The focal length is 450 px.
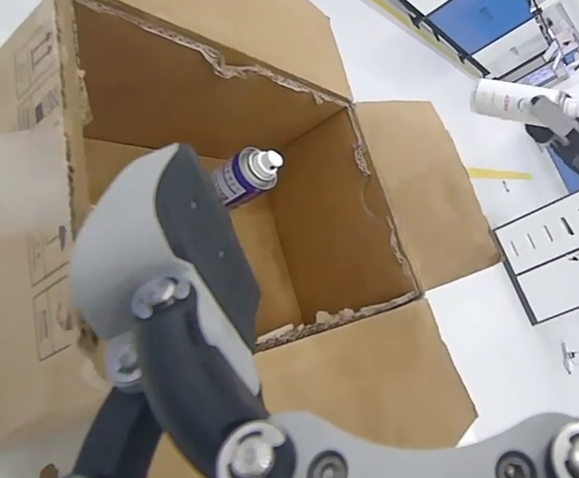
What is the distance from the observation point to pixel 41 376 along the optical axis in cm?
27.3

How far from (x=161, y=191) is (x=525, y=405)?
9.217 ft

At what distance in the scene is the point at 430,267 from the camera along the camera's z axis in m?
0.46

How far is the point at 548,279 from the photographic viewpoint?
2.83m

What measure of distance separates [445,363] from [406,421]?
0.09m

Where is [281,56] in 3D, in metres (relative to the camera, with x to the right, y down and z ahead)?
(-0.011, -0.169, 0.418)

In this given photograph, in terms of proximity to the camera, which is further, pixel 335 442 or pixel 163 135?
pixel 163 135

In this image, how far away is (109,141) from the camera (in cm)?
45.3

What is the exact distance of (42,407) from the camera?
27.2cm

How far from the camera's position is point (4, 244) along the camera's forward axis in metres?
0.31

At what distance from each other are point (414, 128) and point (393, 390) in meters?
0.30

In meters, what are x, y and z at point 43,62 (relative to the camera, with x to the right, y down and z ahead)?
(-0.135, -0.098, 0.274)

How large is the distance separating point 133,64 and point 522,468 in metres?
0.37

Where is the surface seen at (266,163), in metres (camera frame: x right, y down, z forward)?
(-0.022, -0.071, 0.441)

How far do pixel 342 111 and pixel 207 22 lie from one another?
0.19 meters

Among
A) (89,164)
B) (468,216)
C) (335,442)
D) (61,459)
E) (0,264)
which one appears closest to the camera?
(335,442)

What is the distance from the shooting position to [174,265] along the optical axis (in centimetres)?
9.3

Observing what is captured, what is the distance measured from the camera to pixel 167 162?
0.11 m

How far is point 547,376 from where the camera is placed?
2774 millimetres

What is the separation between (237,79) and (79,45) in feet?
0.39

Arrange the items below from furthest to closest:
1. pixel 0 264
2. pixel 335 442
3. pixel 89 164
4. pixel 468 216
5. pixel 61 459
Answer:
pixel 468 216 > pixel 89 164 > pixel 61 459 > pixel 0 264 > pixel 335 442

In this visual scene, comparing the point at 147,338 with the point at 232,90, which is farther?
the point at 232,90

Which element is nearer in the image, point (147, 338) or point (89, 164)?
point (147, 338)
